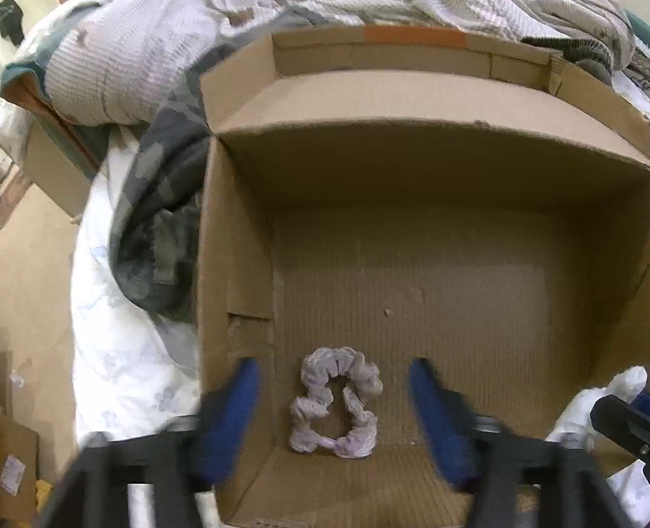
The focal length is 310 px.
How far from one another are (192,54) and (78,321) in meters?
0.327

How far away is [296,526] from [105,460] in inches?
3.60

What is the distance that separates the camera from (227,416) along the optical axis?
8.1 centimetres

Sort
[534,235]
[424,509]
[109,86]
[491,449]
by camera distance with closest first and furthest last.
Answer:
[491,449] → [424,509] → [534,235] → [109,86]

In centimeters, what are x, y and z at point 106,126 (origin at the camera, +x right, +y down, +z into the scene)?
(-33.0, -21.2, 35.0)

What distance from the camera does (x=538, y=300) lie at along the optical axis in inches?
7.83

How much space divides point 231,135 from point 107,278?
22.6 centimetres

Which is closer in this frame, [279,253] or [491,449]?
[491,449]

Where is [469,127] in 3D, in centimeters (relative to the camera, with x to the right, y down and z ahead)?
(6.5, -6.3, 12.1)

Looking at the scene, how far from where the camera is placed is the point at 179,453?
0.061 m

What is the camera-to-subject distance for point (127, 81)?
0.845ft

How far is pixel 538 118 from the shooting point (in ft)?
0.446

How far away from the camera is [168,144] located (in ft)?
0.725

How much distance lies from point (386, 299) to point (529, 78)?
0.278 metres

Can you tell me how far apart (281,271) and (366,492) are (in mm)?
156

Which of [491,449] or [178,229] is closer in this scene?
[491,449]

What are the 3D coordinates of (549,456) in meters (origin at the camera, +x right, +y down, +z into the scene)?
(0.057, 0.048, 0.052)

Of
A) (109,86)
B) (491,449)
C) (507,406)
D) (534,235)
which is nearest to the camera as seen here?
(491,449)

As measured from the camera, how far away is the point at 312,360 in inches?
7.64

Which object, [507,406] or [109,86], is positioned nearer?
[507,406]

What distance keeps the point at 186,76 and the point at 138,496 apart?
38.0cm

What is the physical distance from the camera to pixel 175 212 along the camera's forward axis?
0.688ft

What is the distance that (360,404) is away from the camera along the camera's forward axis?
18.8 centimetres
